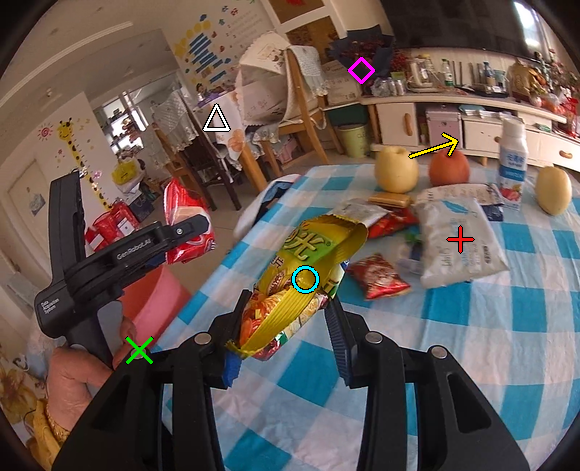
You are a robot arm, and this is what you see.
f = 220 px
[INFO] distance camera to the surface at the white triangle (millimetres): 1159
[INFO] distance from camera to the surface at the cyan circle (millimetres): 95
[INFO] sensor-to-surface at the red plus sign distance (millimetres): 173
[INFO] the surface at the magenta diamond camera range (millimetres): 1042
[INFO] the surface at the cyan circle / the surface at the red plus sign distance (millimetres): 179
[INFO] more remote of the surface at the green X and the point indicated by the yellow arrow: point indicated by the yellow arrow
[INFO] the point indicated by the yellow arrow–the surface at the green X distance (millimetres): 1482
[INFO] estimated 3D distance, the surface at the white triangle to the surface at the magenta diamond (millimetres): 948
